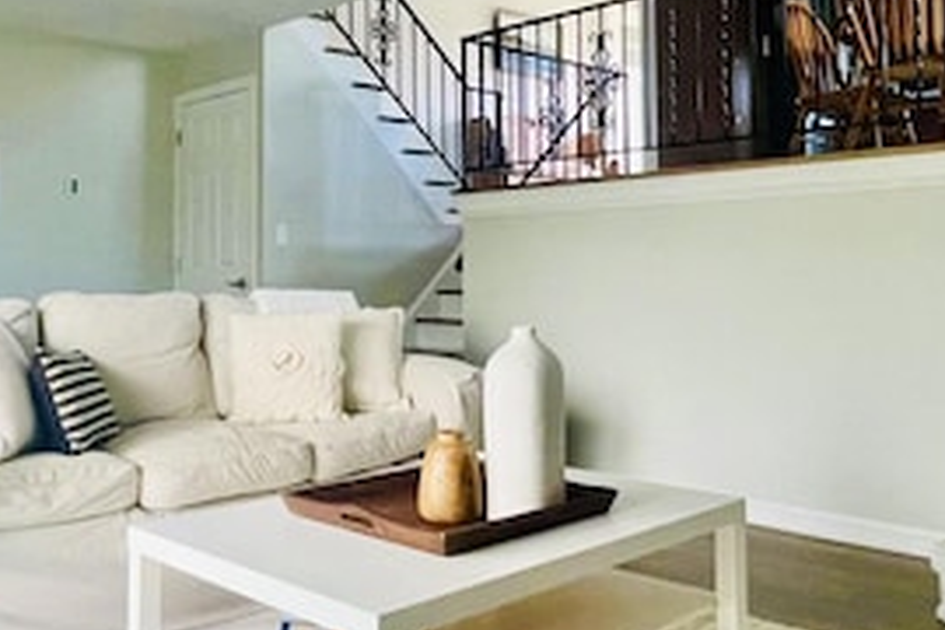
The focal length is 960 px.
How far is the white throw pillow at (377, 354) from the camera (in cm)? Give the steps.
Opposite edges: (373, 308), (373, 412)
Real size ≈ 37.7 cm
Size in pixels = 412 − 308 = 104 px
Distance from the camera = focal length × real size ÷ size in pixels = 960 × 37.7 ÷ 104 = 348.0 cm
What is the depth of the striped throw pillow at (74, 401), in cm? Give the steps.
Opposite edges: (74, 351), (74, 454)
Real size ≈ 28.7 cm
Size in pixels = 454 − 351 = 103 px
Distance from the camera = focal length × real size ÷ size in pixels = 960 × 28.7 ÷ 103 = 267.5 cm
